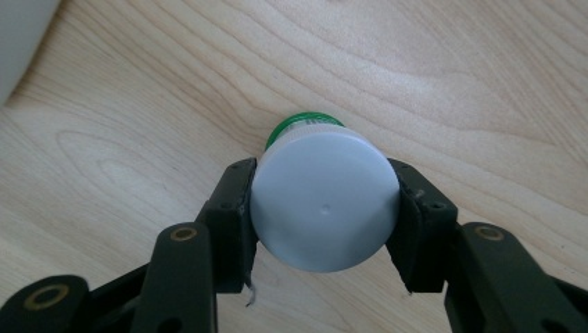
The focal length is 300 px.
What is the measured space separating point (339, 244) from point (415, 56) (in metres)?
0.091

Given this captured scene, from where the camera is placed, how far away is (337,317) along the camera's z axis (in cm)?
15.7

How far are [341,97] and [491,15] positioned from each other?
0.070 metres

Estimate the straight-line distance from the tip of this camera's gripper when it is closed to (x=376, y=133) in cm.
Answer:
4.2

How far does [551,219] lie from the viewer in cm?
14.6

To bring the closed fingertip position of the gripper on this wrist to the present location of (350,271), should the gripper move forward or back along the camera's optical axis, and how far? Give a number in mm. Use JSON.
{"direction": "forward", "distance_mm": 38}

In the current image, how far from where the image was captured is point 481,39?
0.126 metres

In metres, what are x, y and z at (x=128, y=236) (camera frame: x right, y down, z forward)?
(-0.080, 0.034, 0.145)

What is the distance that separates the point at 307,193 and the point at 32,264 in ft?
0.507

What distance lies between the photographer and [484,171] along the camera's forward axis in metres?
0.140

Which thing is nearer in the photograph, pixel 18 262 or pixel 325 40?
pixel 325 40

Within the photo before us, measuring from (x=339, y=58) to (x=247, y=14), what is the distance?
1.65 inches

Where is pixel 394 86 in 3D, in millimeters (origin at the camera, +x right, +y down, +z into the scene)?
(44, -34, 130)

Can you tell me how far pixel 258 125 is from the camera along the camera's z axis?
5.26 inches

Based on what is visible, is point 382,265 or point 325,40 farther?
point 382,265

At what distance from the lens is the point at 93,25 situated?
0.123 m

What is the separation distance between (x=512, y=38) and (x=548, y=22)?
15mm

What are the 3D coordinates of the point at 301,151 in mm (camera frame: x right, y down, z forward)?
(2, -4, 77)

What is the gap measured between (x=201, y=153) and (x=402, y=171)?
8.7cm

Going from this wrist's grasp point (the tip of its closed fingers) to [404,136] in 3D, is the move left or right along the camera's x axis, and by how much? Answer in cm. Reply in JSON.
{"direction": "right", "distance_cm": 4.1}

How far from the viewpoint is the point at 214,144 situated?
135 millimetres

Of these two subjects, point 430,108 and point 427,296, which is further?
point 427,296

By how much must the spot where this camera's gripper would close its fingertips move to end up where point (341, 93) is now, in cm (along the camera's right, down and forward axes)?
(1.2, -3.8, 1.8)

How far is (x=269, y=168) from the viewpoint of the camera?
79 millimetres

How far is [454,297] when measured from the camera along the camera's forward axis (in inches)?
2.72
